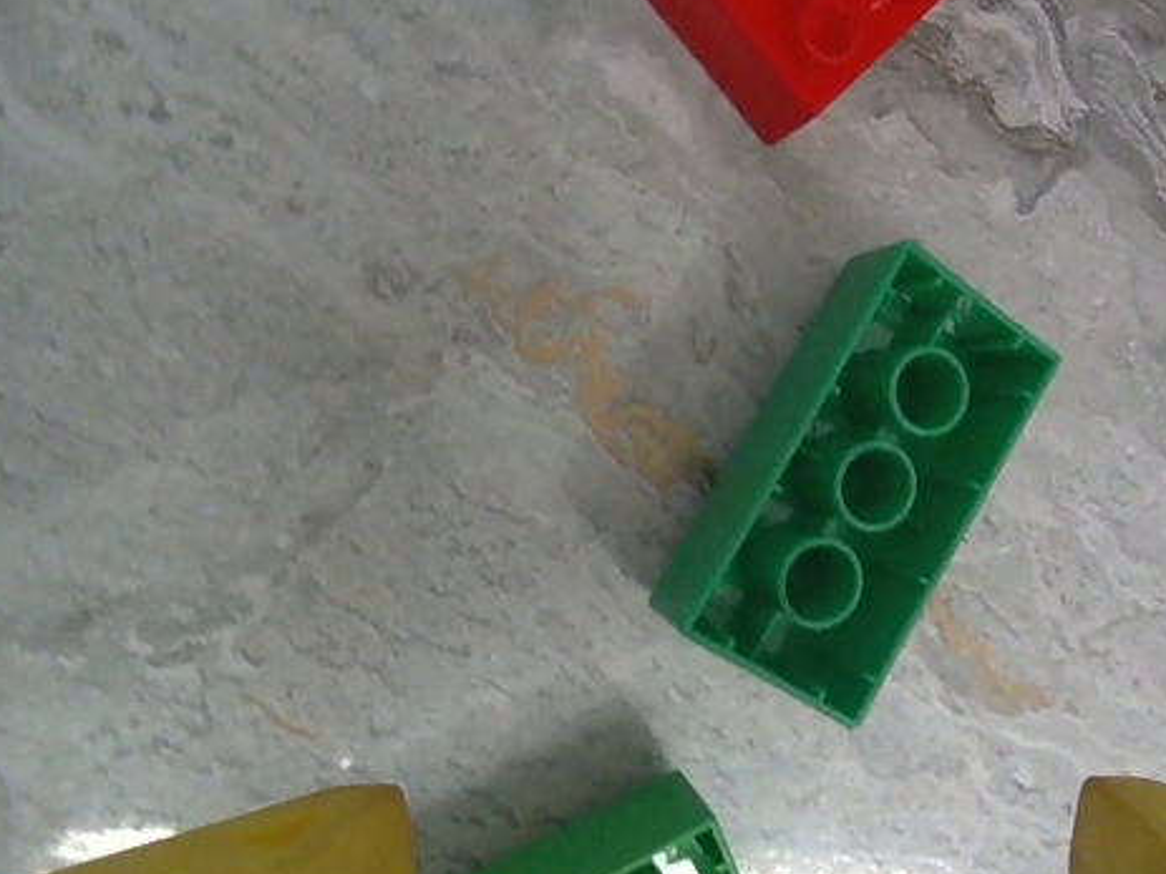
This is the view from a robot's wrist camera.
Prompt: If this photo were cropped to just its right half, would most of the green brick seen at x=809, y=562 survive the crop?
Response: Yes

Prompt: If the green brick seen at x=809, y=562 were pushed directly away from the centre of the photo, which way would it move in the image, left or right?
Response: Right

